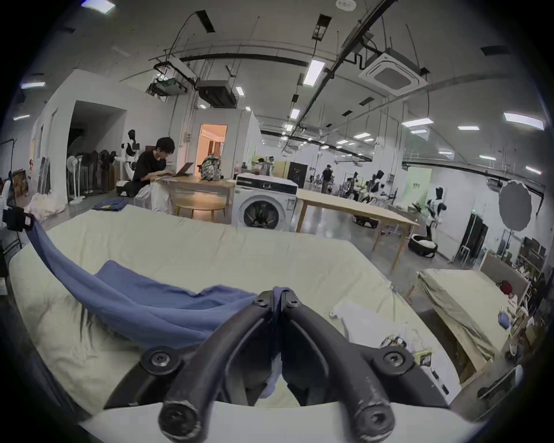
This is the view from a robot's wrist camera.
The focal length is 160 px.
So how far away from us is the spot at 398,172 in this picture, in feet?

17.4

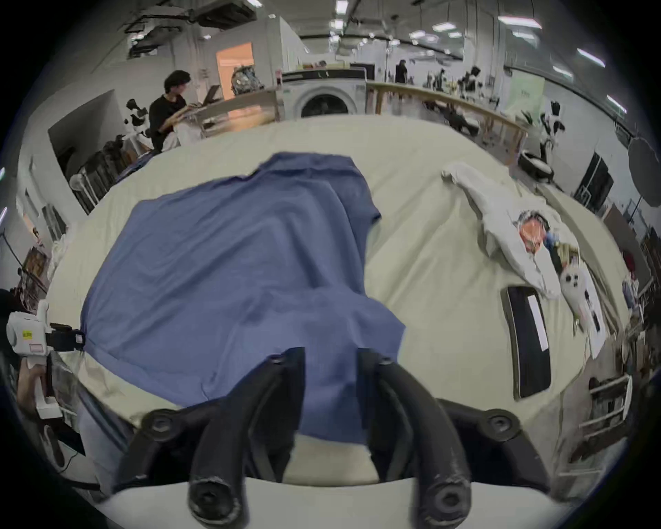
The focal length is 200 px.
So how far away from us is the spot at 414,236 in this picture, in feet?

0.9

